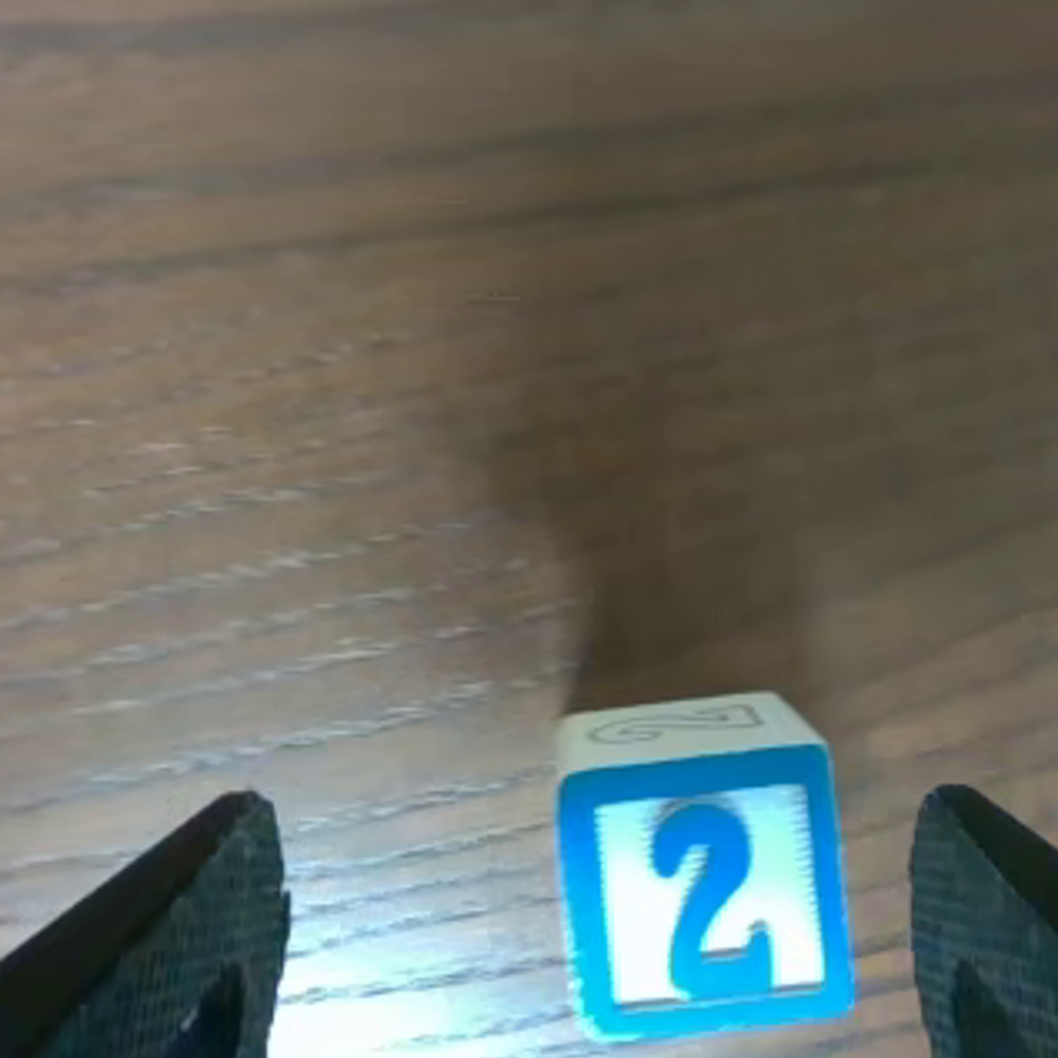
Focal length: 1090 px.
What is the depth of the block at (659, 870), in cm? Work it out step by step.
Physical size: about 2.9 cm
Opposite edges: (561, 881), (839, 851)
Apparent size = sqrt((839 - 561)^2 + (881 - 851)^2) = 280 px
Depth = focal length * physical size / apparent size = 1090 * 2.9 / 280 = 11.3 cm
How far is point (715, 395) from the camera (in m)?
0.146
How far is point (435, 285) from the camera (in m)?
0.146
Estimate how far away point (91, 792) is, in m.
0.144
